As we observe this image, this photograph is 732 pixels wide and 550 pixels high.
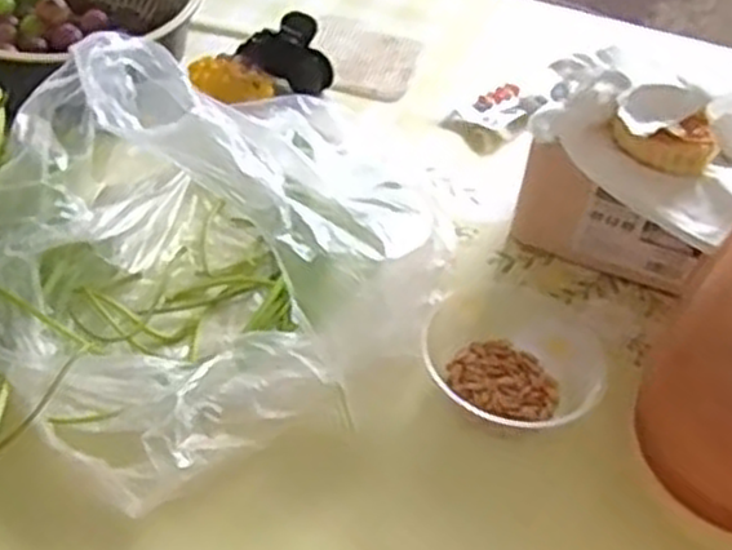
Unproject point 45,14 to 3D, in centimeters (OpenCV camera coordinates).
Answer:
(-27.8, -22.6, 79.1)

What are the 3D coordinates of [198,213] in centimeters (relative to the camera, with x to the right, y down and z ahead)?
(-12.3, -4.5, 68.4)

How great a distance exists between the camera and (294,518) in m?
0.529

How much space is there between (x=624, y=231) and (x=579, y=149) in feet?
0.246

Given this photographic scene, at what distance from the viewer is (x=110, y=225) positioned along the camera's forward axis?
1.913 ft

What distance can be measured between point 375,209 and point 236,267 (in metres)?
0.111

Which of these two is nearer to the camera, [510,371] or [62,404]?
[62,404]

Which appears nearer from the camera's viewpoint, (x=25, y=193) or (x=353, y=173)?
(x=25, y=193)

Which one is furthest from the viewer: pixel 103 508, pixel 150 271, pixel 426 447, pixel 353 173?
pixel 353 173

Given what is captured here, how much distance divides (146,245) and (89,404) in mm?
132

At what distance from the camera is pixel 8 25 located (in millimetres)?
788

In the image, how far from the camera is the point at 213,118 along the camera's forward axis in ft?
1.848

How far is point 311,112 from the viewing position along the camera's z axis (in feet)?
2.435

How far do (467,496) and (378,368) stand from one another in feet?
0.289

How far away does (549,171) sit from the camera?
65.3cm

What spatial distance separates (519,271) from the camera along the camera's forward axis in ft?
2.229

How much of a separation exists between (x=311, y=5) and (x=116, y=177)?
320 millimetres

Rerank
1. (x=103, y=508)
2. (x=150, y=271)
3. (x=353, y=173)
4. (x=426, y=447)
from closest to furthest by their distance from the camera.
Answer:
(x=103, y=508) → (x=426, y=447) → (x=150, y=271) → (x=353, y=173)

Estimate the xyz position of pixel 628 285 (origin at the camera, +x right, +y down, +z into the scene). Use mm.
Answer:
(183, 7, 682)

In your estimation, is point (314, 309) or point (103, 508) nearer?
point (103, 508)

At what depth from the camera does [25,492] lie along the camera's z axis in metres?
0.498

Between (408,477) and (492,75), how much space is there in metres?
0.467

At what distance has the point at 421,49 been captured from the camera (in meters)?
0.884
